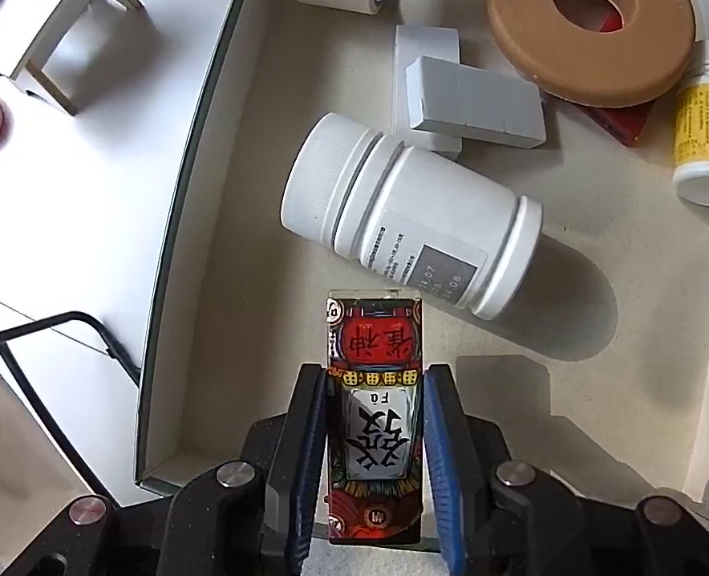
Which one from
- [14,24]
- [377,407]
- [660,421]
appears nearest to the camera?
[377,407]

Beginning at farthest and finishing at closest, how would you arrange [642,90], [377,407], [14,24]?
[14,24], [642,90], [377,407]

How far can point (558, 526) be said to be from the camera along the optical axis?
64 mm

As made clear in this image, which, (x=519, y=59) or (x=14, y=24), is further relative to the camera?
(x=14, y=24)

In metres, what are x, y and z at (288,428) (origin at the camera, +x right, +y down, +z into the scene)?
(-0.013, 0.028, 0.093)

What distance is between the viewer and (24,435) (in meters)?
0.441

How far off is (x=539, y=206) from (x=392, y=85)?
0.232 ft

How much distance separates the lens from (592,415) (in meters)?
0.156

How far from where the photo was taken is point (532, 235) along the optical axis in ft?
0.399

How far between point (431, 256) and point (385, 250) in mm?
12

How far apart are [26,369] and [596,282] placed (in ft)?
2.741

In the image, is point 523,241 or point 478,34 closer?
point 523,241

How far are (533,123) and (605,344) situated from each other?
0.080 m

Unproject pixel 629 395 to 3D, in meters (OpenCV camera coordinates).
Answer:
(0.099, 0.041, 0.156)

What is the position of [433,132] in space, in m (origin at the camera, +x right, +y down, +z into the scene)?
(0.025, -0.049, 0.149)

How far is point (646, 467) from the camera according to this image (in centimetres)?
15.5

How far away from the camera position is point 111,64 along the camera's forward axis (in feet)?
2.338

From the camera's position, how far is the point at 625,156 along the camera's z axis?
0.525 ft

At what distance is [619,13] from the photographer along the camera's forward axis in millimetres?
147

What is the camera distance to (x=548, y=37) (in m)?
0.140

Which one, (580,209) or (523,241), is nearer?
(523,241)

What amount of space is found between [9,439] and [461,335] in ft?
1.751

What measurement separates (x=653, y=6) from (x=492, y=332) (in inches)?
5.22
